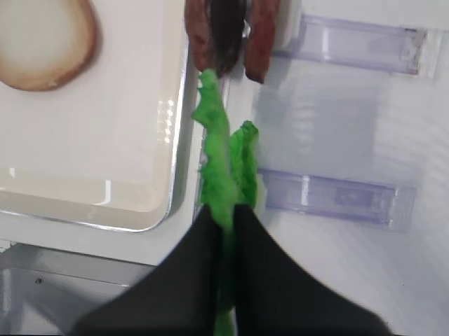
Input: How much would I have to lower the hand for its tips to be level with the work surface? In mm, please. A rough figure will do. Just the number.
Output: 176
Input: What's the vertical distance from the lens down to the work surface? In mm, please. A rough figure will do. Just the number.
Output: 293
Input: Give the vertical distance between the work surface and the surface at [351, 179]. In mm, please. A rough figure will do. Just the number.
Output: 0
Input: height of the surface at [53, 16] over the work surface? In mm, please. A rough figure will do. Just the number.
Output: 28
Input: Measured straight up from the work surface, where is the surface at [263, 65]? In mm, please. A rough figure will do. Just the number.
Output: 82
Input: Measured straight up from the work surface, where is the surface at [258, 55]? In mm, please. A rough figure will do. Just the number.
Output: 86
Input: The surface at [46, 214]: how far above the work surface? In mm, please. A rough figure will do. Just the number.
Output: 19
